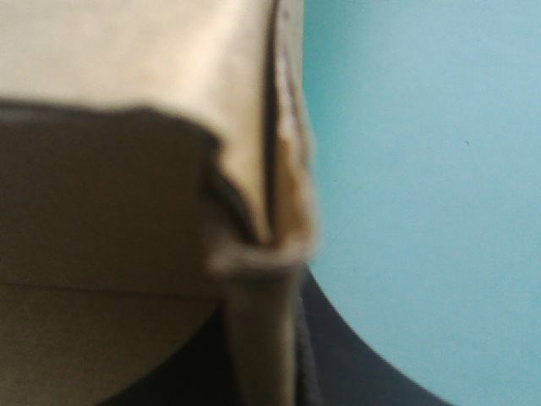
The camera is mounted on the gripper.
pixel <447, 201> camera range ... 23.9 centimetres
deeper of pixel <427, 318> and pixel <349, 14> ... pixel <349, 14>
camera-nearest of pixel <202, 370> and pixel <528, 85> ... pixel <202, 370>
Distance (pixel <349, 14>, pixel <427, 318>) ... 24.2 centimetres
depth reading for pixel <376, 294> ... 21.3 centimetres
straight-line distance pixel <447, 201> to pixel <349, 179> ... 5.6 centimetres
